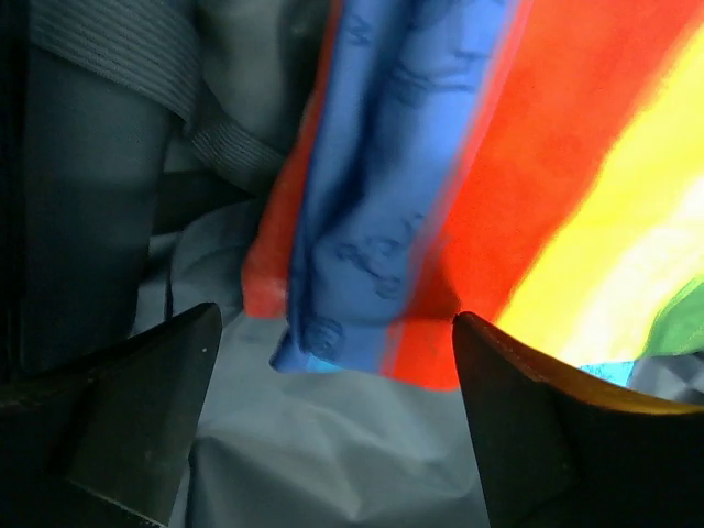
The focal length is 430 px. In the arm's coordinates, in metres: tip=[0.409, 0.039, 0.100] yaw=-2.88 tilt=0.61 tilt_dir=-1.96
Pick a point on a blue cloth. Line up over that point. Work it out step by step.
Blue cloth: pixel (411, 59)
Where the gripper would land: (335, 314)
Offset right in the picture ≈ 0.012 m
Offset up in the picture ≈ 0.080 m
Picture right, in the arm's axes = (cos(yaw), sin(yaw)) = (cos(-2.88), sin(-2.88)) = (-0.966, -0.259)
Picture up, in the arm's axes = (-sin(yaw), cos(yaw)) = (0.259, -0.966)
Move = offset right × picture right + offset up × picture up = 0.012 × (-0.966, -0.259) + 0.080 × (0.259, -0.966) = (0.009, -0.080) m
Target = tip + move = (0.409, 0.039) + (0.009, -0.080) = (0.418, -0.041) m
Length of the move = √(0.009² + (-0.080)²) = 0.081 m
Lined up before moving (within 0.02 m)? 0.081 ≥ 0.02, so no
